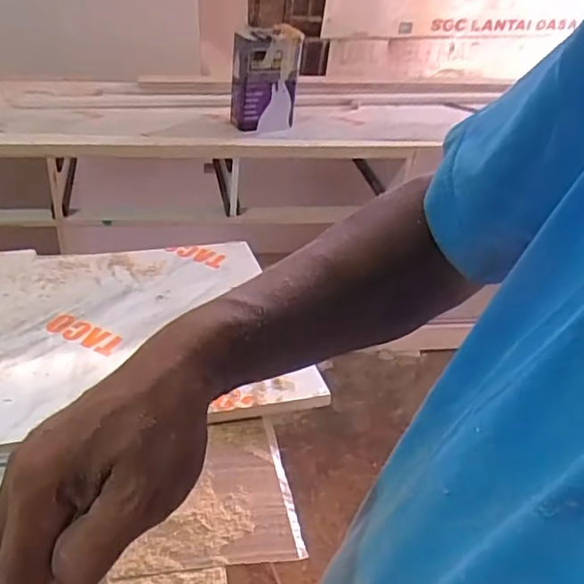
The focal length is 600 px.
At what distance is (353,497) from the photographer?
1.672 m

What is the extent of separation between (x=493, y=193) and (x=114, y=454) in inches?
8.99

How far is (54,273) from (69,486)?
0.746 meters

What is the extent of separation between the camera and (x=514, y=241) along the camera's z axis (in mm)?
325

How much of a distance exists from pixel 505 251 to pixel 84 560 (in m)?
0.255

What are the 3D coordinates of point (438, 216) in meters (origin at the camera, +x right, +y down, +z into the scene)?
(0.080, -0.041, 0.349)

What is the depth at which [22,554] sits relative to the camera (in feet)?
0.737

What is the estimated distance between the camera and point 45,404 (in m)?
0.683

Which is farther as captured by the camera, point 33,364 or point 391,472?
point 33,364

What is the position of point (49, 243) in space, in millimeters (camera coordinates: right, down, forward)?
(-727, -147, 1748)

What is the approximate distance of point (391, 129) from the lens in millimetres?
1954

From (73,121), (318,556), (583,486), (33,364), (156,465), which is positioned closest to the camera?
(583,486)

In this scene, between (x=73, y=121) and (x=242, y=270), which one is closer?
(x=242, y=270)

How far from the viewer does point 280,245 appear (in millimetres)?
2034

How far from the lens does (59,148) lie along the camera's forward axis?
62.37 inches

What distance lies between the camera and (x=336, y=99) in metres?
2.090

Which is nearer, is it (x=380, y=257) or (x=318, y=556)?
(x=380, y=257)

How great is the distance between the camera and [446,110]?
84.78 inches

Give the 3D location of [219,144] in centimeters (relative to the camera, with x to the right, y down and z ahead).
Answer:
(-20.9, -41.0, 171.6)

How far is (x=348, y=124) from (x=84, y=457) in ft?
6.029

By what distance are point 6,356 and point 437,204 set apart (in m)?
0.620

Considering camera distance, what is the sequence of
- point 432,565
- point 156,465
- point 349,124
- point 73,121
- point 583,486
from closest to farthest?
point 583,486 < point 156,465 < point 432,565 < point 73,121 < point 349,124

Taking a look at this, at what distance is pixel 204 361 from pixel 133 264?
2.374ft
